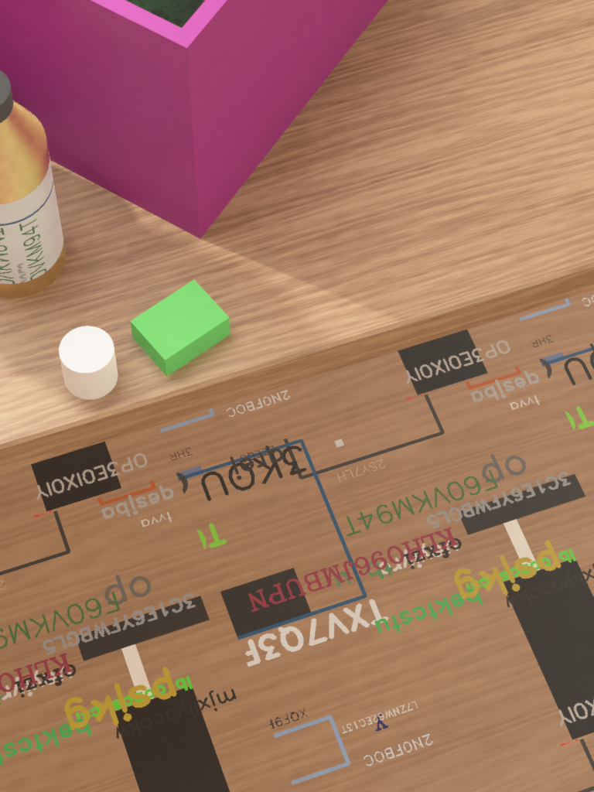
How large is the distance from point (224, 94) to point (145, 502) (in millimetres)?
910

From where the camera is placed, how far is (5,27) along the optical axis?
111.9cm

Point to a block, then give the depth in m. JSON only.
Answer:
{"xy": [180, 327], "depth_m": 1.130}

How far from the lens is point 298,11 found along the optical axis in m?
1.146

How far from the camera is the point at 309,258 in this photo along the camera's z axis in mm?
1174

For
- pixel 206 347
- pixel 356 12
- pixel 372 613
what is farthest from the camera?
pixel 372 613

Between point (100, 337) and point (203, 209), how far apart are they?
104 mm

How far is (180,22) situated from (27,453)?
10.91 inches

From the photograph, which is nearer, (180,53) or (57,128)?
(180,53)

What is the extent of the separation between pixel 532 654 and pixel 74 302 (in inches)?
33.94

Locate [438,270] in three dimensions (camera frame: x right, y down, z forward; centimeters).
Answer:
(8.1, -7.2, 117.0)

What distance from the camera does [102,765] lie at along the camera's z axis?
6.036ft

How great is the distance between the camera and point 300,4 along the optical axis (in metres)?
1.143

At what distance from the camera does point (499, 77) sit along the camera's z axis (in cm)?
124.0

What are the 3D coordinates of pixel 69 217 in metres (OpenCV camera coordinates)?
(-0.132, -0.103, 1.188)

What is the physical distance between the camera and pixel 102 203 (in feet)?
3.916

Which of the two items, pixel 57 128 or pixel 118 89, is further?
pixel 57 128

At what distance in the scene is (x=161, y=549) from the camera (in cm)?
194.7
